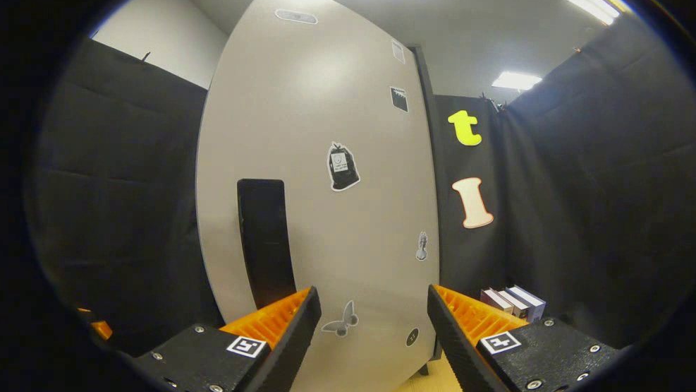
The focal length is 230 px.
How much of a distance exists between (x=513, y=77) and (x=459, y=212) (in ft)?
8.478

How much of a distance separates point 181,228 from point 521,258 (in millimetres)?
1588

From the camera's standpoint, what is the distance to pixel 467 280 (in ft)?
2.964

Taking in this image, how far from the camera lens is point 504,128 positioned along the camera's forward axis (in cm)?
103.1

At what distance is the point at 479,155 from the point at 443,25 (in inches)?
65.86

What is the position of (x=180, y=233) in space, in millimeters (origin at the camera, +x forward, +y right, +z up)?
(805, -764, -197)

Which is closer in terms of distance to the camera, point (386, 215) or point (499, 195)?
point (386, 215)

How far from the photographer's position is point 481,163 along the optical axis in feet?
3.451

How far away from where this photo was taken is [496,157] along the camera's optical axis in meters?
1.043

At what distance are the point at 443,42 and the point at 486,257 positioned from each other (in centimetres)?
234.1

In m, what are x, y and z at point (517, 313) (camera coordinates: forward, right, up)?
(0.360, 0.402, -0.337)

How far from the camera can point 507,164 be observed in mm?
975

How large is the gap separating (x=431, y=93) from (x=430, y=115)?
0.061m

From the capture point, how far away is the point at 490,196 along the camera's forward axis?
988 mm

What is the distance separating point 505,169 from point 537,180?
0.217 m

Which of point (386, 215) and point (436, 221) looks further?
point (436, 221)

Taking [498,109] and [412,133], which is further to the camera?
[498,109]

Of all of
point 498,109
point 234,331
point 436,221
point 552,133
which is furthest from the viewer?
point 498,109

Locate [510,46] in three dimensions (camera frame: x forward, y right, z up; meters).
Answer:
(1.422, 1.700, 1.826)

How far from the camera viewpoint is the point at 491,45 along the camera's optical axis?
1513 mm

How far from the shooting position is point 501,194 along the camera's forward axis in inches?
38.43

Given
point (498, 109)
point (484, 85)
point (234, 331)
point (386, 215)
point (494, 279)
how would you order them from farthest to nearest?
point (484, 85) → point (498, 109) → point (494, 279) → point (386, 215) → point (234, 331)

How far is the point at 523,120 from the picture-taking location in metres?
0.871
